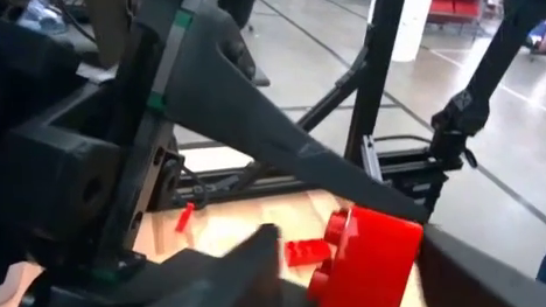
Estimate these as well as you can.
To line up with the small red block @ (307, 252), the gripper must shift left.
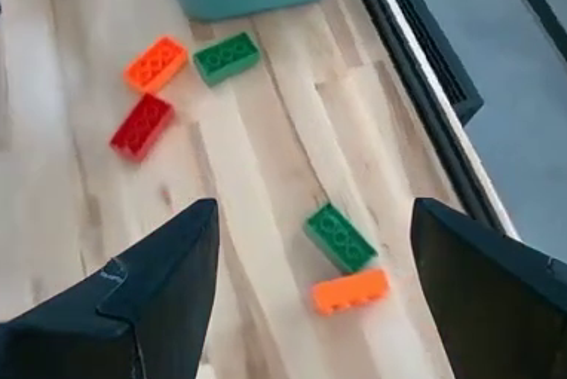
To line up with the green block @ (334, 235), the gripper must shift right.
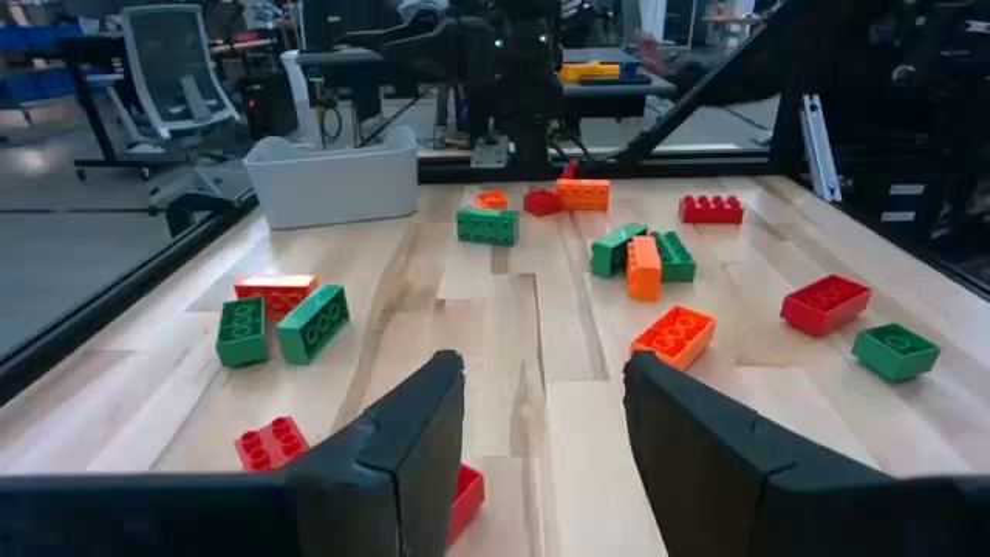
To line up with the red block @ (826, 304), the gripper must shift right.
